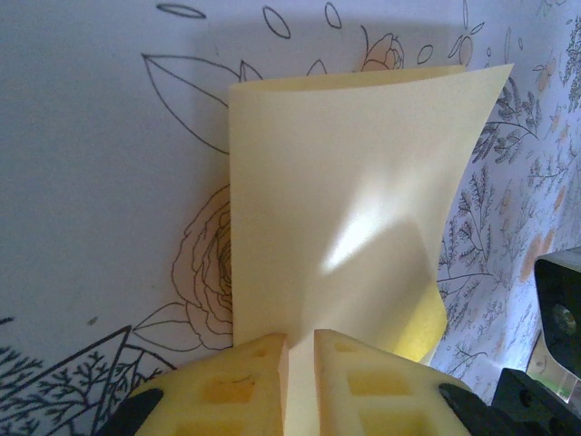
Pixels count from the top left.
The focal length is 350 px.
Query: What's the depth of the point at (116, 371) in this frame?
a) 2.5 in b) 9.2 in c) 4.8 in
Result: a)
Query: Depth estimate for the point at (118, 307), please.
a) 5.3 in b) 1.1 in c) 2.4 in d) 11.5 in
Result: c)
Query: How far back from the lens is the point at (333, 305)?
a) 4.0 in b) 2.6 in c) 6.0 in
Result: a)
